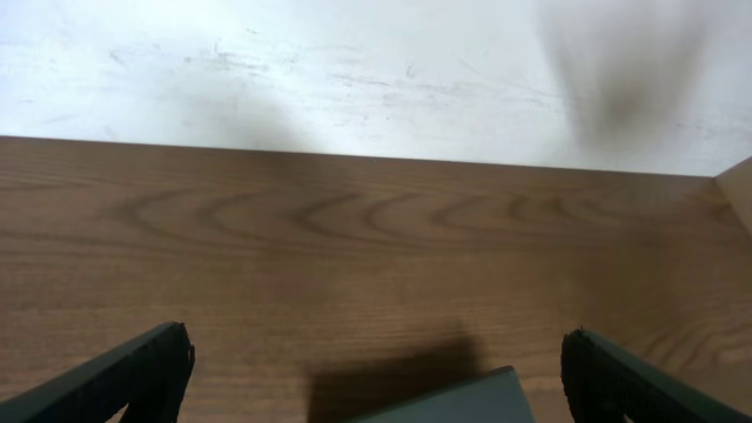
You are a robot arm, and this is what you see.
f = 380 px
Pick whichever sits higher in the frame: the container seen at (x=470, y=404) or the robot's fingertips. the robot's fingertips
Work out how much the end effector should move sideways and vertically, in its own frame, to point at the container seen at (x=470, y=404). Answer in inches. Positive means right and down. [+3.4, +9.6]
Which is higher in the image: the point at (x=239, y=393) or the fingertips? the fingertips
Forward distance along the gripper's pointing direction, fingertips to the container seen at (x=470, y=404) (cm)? 16.8
